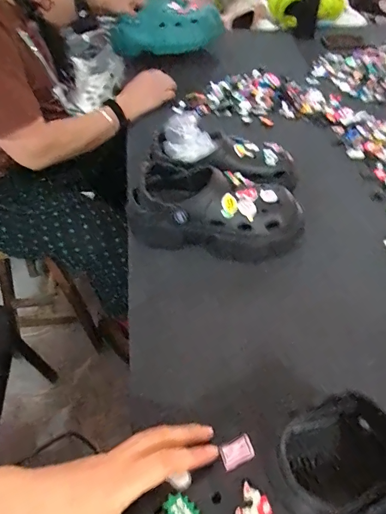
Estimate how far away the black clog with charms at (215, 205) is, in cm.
56.7
